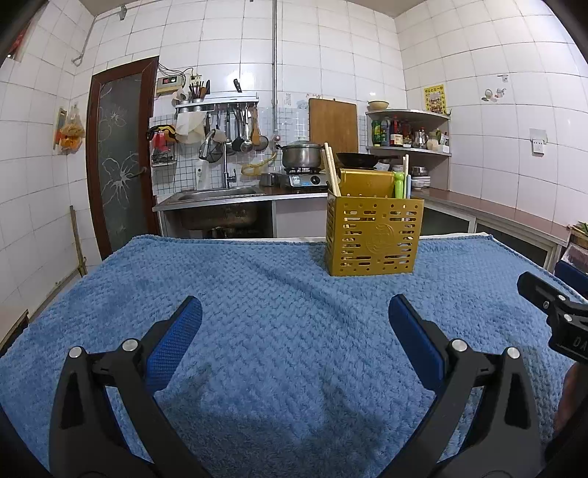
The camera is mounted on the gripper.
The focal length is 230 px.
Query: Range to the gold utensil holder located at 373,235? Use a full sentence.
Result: Relative to the camera, the gold utensil holder located at 373,235 sits at a depth of 33.7 cm.
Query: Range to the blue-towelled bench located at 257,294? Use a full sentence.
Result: Relative to the camera, the blue-towelled bench located at 257,294 sits at a depth of 30.9 cm.
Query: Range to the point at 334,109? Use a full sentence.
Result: Relative to the camera, the point at 334,109 sits at a depth of 162.5 cm.
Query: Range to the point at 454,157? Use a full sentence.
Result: Relative to the camera, the point at 454,157 sits at a depth of 144.6 cm.
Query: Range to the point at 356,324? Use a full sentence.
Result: Relative to the camera, the point at 356,324 sits at a depth of 24.3 cm.
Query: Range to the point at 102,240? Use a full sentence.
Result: Relative to the camera, the point at 102,240 sits at a depth of 140.8 cm.
